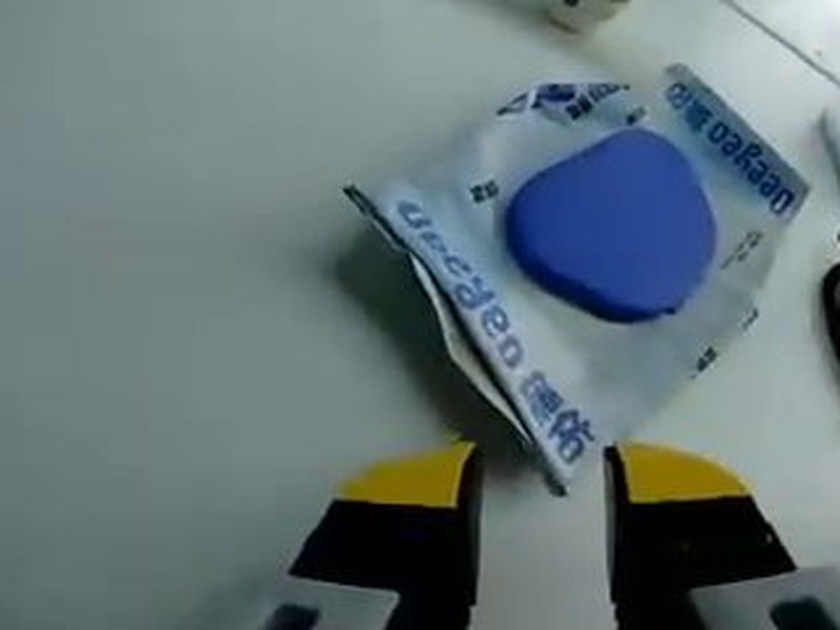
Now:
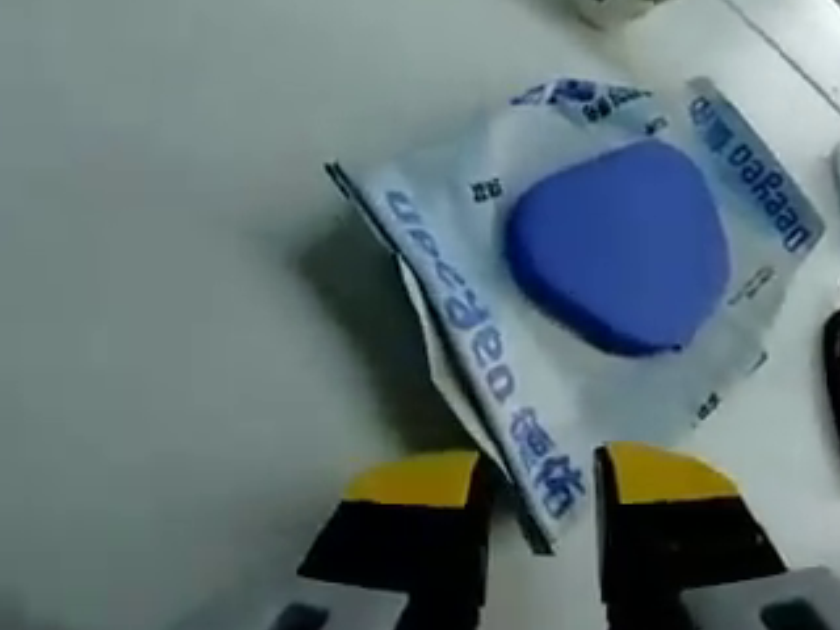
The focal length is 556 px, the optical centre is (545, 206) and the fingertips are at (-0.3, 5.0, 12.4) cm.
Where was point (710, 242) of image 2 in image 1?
[696, 214]
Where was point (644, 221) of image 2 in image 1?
[631, 203]
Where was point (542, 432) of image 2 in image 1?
[552, 391]
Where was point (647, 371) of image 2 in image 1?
[645, 334]
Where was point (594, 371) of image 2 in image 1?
[596, 338]
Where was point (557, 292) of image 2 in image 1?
[556, 273]
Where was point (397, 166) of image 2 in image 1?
[407, 180]
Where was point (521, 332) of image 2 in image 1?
[527, 309]
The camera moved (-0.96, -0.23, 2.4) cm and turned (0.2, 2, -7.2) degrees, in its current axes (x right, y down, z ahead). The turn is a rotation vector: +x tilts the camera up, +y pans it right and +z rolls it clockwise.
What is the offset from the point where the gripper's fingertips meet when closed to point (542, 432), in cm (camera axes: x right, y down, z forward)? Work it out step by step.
In image 1: (552, 391)
Lens distortion: too large to triangulate
Depth ~ 13.0 cm
Right of the camera ~ -0.1 cm
Down from the camera ~ 5.6 cm
Offset = (right, down, depth) - fingertips = (-0.1, 5.6, 13.0) - (-0.3, 5.0, 12.4) = (0.2, 0.6, 0.6) cm
Would closing now pinch that exact spot? maybe
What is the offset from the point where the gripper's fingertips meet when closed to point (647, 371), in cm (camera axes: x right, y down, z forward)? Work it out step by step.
In image 1: (645, 334)
Lens distortion: small
With the camera's turn undone = (645, 334) rotated by (-0.2, -2, 7.2) degrees = (608, 346)
Disparity in x = 608 - 647 = -39 px
Pixels from centre = 608 - 545 = 63 px
Depth = (focal length * move right - pixels from centre * move ahead) / disparity = (556 * (-0.96) - 63 * 2.4) / (-39) = (-533.76 - 151.2) / (-39) = -684.96 / (-39) = 17.6 cm
Right of the camera ~ 3.4 cm
Down from the camera ~ 5.5 cm
Offset = (right, down, depth) - fingertips = (3.4, 5.5, 17.6) - (-0.3, 5.0, 12.4) = (3.7, 0.5, 5.2) cm
Would closing now pinch that exact spot? no
